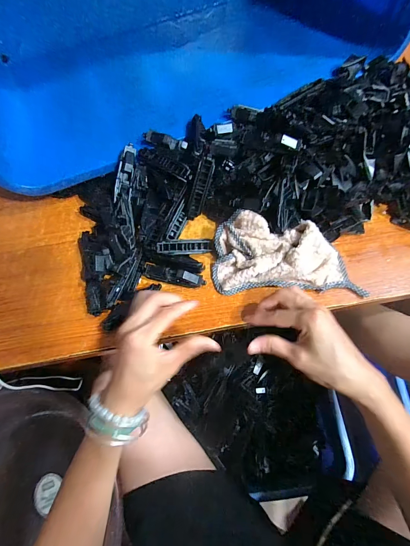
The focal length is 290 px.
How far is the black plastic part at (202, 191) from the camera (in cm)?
36.8
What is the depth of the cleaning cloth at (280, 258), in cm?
35.8
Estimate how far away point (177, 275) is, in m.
0.357
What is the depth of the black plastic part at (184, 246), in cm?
37.4
